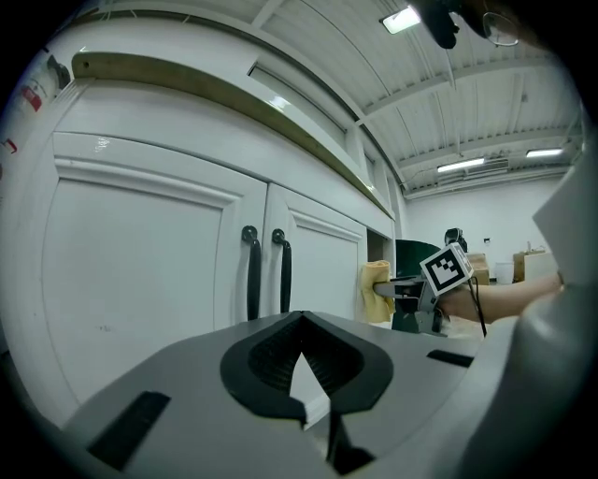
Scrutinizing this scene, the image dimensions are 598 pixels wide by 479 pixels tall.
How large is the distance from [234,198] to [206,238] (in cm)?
5.3

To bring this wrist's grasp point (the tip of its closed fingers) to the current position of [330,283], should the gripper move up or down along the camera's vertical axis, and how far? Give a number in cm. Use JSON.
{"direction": "down", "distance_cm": 2.5}

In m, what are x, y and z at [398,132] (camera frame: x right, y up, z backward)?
(1.985, 2.155, -2.057)

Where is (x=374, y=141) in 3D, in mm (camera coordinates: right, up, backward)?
(1506, 1975, -2293)

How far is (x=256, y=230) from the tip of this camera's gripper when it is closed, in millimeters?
98

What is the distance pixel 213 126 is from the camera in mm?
127

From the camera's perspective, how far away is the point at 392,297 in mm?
276

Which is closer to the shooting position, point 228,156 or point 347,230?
point 228,156

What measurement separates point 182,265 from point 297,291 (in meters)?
0.145

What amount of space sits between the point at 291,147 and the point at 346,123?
2.527 meters

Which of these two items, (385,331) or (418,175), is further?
(418,175)

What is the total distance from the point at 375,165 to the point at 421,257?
2.771 meters

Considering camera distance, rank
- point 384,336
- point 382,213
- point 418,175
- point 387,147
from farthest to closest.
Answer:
point 418,175, point 387,147, point 382,213, point 384,336

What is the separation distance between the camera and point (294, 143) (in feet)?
0.699

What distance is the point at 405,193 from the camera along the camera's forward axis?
4049mm

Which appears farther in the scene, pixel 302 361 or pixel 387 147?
pixel 387 147

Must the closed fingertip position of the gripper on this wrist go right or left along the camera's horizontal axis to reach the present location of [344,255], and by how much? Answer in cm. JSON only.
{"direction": "right", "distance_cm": 8.6}

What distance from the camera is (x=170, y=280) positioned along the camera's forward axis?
9.9 cm

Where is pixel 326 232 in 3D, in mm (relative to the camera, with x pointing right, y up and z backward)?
(49, 14, -248)

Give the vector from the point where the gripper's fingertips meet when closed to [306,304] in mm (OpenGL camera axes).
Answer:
(3, -44, -93)

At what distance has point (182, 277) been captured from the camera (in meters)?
0.107

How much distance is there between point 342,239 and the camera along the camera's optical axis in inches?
11.18

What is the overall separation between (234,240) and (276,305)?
0.302 ft

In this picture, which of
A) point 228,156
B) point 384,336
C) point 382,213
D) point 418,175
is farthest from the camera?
point 418,175

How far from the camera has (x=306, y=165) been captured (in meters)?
0.228

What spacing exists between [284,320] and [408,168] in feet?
15.409

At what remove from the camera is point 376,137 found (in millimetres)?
2147
